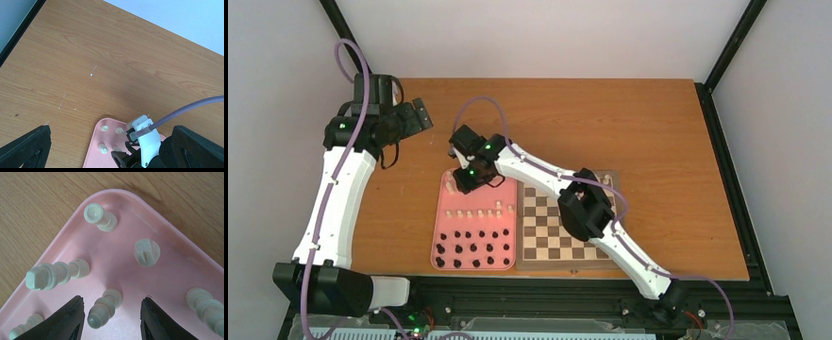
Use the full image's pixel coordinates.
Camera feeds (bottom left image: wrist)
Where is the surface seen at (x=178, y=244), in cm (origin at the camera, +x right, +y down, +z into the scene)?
(4.7, -0.8, 9.7)

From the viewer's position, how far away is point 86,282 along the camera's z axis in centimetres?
12.3

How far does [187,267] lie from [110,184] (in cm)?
9.2

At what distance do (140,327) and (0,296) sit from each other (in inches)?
6.29

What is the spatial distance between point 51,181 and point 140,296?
0.14m

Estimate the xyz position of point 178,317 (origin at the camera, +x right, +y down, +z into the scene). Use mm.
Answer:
(50, 47, 102)

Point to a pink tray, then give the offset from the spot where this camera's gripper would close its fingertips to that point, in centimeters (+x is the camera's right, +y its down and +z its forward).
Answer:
[115, 263], offset (0.2, -2.8, 1.9)

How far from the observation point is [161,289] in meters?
0.10

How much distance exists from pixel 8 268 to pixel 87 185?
0.413ft

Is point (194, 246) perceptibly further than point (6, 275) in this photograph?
No

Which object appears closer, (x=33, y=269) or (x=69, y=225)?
(x=33, y=269)

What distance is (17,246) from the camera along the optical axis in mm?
148

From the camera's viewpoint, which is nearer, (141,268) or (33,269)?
(33,269)

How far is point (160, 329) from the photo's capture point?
0.201ft

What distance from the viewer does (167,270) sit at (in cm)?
10.3

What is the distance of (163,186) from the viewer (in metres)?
0.10

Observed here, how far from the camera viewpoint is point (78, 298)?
0.298ft

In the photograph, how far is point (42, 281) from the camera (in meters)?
0.07
